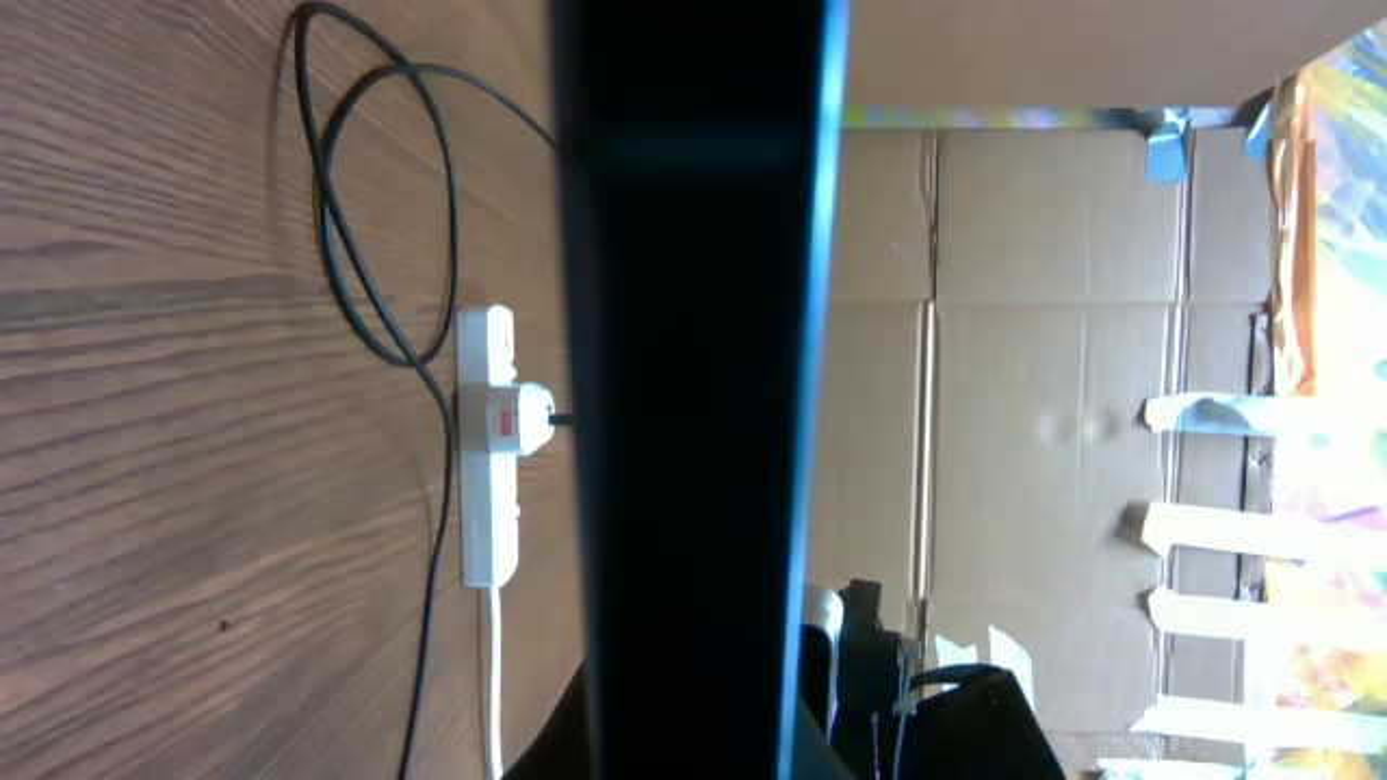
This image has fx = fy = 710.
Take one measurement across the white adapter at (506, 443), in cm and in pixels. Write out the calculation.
Actual size: about 20.5 cm
Endpoints: (506, 308), (506, 581)
Size in pixels = 581 - 308 = 273 px
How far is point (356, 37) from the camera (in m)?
0.36
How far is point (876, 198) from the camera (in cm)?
87.5
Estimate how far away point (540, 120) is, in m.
0.69
